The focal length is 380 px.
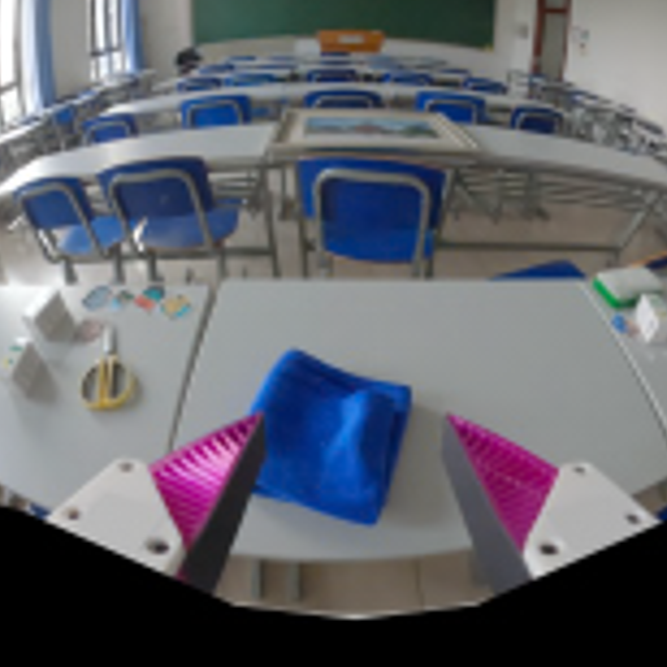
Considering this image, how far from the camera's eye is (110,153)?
1106 mm

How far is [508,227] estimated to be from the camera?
2206 millimetres

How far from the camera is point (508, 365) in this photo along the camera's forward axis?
1.468 ft

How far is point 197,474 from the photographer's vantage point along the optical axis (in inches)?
4.22

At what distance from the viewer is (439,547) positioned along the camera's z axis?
0.973 ft

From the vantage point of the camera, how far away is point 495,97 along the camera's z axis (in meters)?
1.868

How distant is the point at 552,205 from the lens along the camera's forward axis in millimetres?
2493

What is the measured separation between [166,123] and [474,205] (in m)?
2.115

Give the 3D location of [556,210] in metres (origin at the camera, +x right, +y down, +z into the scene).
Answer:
(1.717, -0.899, 2.440)

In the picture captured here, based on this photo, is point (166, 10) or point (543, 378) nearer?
point (543, 378)

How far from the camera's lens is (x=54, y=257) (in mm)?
1226

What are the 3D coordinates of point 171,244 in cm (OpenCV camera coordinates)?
(-58.7, -29.9, 124.6)

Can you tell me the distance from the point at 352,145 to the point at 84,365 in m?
0.918

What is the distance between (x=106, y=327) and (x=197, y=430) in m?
0.246

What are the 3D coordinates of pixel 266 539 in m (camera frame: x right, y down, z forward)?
(-0.063, 0.191, 0.307)

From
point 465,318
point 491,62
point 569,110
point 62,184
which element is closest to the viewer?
point 465,318

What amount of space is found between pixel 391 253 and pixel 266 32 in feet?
20.478

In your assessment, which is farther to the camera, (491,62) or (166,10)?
(491,62)

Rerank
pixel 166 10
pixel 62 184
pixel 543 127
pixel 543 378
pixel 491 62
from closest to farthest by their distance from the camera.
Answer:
pixel 543 378 < pixel 62 184 < pixel 543 127 < pixel 166 10 < pixel 491 62

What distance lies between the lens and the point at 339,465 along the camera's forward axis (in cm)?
32.7

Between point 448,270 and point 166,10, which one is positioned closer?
point 448,270

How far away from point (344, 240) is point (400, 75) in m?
2.051

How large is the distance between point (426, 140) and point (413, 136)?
58 millimetres
